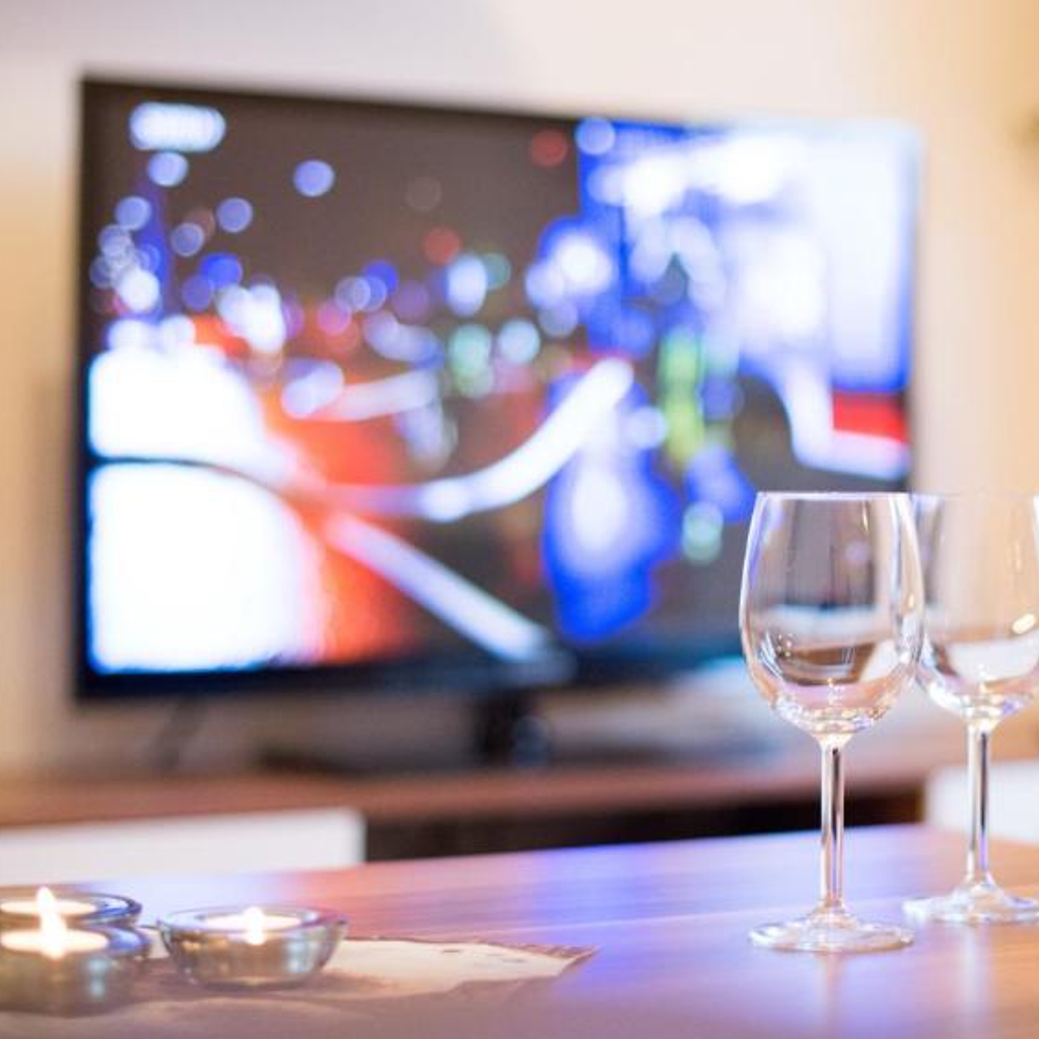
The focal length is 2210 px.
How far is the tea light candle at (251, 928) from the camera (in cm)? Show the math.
Edge pixels: (206, 919), (300, 928)
Real size ≈ 4.0 cm
Apparent size = √((300 - 206)² + (928 - 919)²) = 94 px
Distance from the camera = focal length · real size / apparent size = 2210 · 4.0 / 94 = 94.0 cm
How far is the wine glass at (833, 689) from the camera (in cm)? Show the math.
Edge pixels: (830, 493), (830, 954)
Real size ≈ 23.3 cm
Apparent size = 954 - 493 = 461 px
Distance from the camera = focal length · real size / apparent size = 2210 · 23.3 / 461 = 111.7 cm
